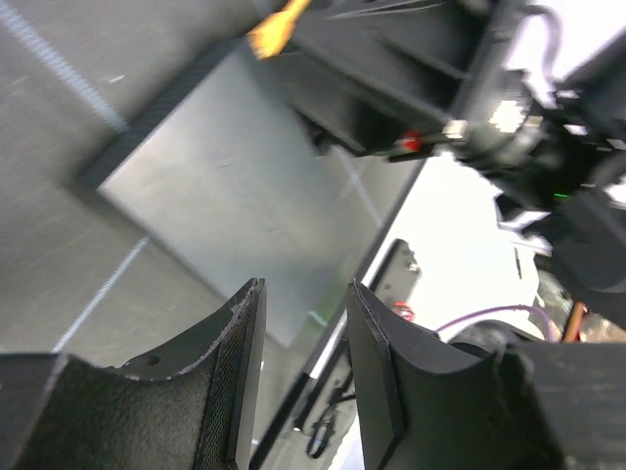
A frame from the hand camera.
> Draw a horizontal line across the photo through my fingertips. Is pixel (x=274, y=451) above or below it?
Below.
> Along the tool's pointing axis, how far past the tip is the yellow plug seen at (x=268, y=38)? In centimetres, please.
12.2 cm.
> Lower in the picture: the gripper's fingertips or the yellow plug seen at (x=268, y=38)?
The gripper's fingertips.
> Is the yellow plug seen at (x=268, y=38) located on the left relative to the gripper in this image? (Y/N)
Y.
